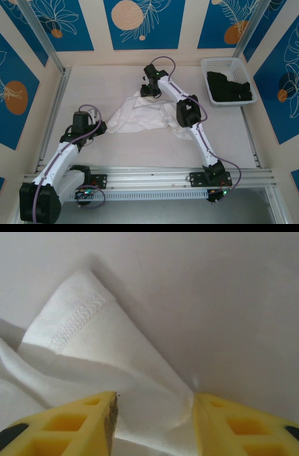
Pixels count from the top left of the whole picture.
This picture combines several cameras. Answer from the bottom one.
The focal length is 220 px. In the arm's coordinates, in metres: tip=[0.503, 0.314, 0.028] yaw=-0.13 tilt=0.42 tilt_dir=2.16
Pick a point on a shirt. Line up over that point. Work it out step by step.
Shirt: at (88, 341)
Where the gripper would land: (157, 398)
Error right in the picture ≈ -0.033 m
Error up in the picture ≈ 0.024 m
Picture right, in the arm's axes = (cos(yaw), sin(yaw)) = (cos(-0.13), sin(-0.13)) = (0.992, -0.130)
Picture up, in the arm's axes = (-sin(yaw), cos(yaw)) = (0.130, 0.992)
Move = error right × picture right + error up × picture up = -0.033 × (0.992, -0.130) + 0.024 × (0.130, 0.992) = (-0.030, 0.028) m
New position = tip + move = (0.503, 0.314) + (-0.030, 0.028) = (0.473, 0.342) m
Length of the move = √((-0.030)² + 0.028²) = 0.041 m
Lined up already (within 0.02 m)? 0.041 ≥ 0.02, so no
